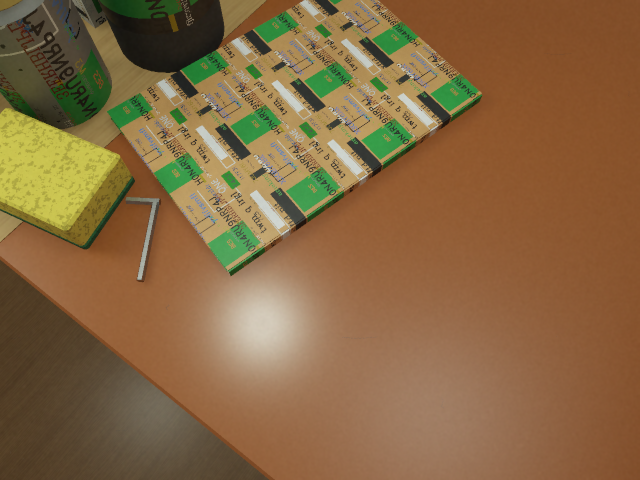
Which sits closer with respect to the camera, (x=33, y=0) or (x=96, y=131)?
(x=33, y=0)

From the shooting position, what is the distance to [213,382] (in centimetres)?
32.2

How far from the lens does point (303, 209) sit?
1.175 ft

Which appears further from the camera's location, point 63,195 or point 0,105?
point 0,105

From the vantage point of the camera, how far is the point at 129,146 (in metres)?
0.389

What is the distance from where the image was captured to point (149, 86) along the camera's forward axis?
16.14 inches

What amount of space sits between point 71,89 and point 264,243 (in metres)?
0.172

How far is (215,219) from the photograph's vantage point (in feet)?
1.162

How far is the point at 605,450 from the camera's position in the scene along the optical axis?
309 mm

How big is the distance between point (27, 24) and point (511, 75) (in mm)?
347

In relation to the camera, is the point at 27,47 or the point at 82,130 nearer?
the point at 27,47

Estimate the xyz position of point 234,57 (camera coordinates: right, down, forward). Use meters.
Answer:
(-0.068, -0.144, 0.411)

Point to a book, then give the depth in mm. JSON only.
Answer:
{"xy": [290, 120], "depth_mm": 387}

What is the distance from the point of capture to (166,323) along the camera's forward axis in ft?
1.102

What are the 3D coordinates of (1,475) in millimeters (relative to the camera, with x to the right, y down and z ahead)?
(-684, 506, 1117)

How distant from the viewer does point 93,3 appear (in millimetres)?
416

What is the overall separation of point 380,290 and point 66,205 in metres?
0.209

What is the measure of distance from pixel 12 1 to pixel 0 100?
0.442 ft
